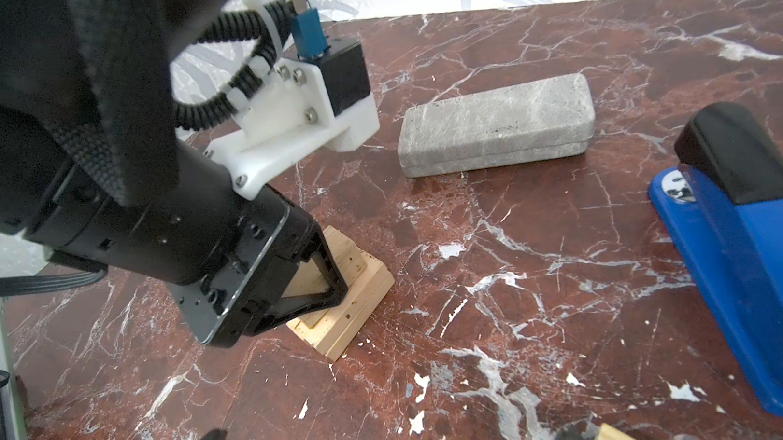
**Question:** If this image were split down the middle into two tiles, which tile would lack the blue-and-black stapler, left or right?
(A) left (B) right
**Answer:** A

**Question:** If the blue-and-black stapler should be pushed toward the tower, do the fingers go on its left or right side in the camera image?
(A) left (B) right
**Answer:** B

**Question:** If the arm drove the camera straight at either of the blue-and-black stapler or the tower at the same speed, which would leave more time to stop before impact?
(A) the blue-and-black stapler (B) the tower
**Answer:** B

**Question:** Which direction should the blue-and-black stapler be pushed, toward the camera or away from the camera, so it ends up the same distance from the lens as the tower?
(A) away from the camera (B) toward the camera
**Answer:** A

